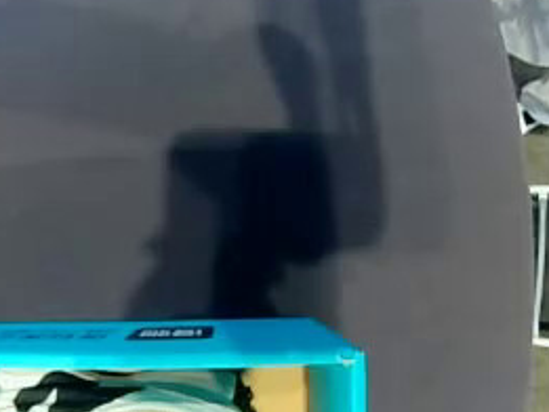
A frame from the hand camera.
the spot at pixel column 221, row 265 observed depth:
0.363 m
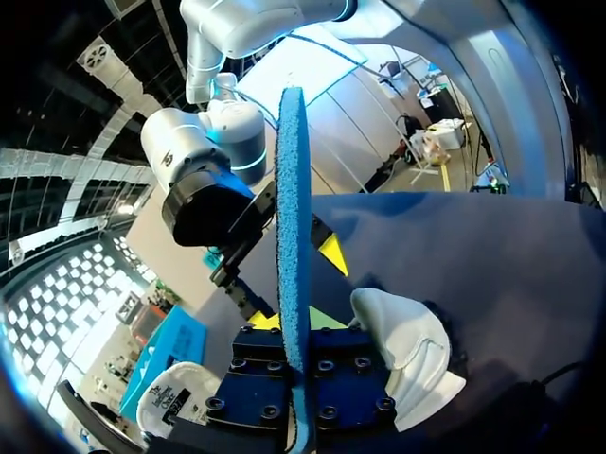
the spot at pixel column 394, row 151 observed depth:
2.297 m
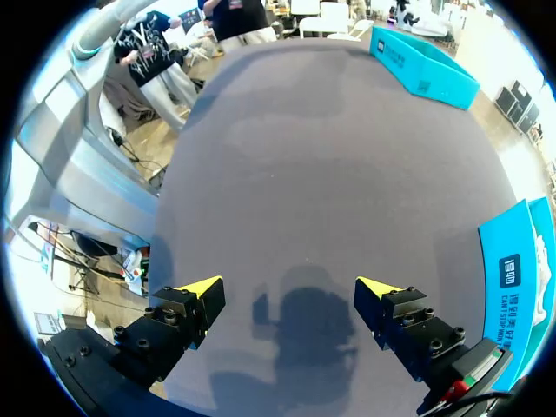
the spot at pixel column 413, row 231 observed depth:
0.237 m
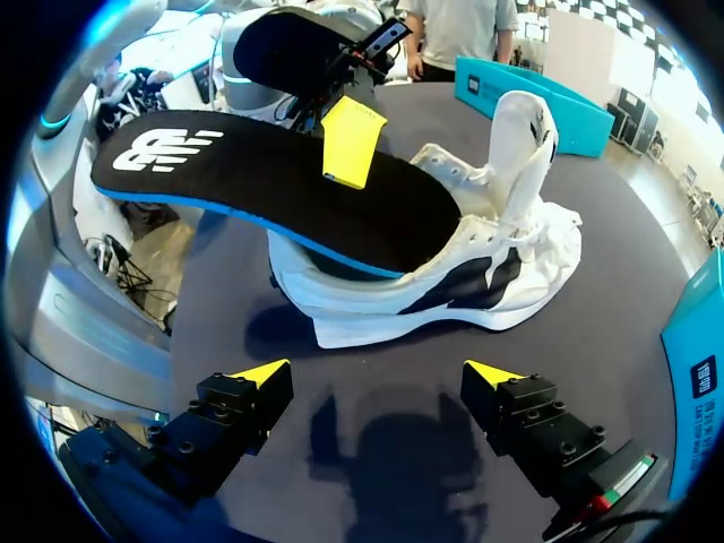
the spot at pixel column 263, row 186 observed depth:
0.085 m
